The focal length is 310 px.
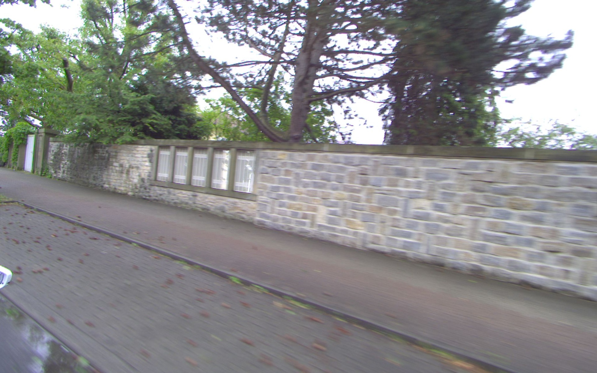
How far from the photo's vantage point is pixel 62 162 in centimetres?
1524

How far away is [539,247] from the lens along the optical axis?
17.6 ft

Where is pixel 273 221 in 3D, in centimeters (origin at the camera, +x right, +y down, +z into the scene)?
(-73, 70, 833)

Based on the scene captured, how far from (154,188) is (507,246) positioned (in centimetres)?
1065

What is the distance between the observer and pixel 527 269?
17.9 ft

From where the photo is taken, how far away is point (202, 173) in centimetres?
1001

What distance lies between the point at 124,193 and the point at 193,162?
3.99m

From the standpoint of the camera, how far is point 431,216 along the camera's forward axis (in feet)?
20.6

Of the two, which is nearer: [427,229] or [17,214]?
[427,229]

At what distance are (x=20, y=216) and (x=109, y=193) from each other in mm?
5429

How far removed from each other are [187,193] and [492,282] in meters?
8.68

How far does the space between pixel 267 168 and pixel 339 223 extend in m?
2.56

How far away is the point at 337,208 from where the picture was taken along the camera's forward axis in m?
7.37

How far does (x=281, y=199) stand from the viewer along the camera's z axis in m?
8.18

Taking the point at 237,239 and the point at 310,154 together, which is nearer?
the point at 237,239

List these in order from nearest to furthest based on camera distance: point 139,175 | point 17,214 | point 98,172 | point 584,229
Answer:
point 584,229, point 17,214, point 139,175, point 98,172

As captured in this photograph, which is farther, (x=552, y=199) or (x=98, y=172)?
(x=98, y=172)

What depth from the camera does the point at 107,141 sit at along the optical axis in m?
11.7

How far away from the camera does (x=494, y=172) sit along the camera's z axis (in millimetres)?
5720

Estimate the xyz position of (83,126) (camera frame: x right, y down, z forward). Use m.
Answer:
(-8.31, -2.54, 11.80)

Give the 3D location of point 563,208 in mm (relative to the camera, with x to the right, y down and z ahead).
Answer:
(4486, 218, 5224)

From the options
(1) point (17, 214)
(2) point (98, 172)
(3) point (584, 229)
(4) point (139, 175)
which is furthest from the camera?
(2) point (98, 172)

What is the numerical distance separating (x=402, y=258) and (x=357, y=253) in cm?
94
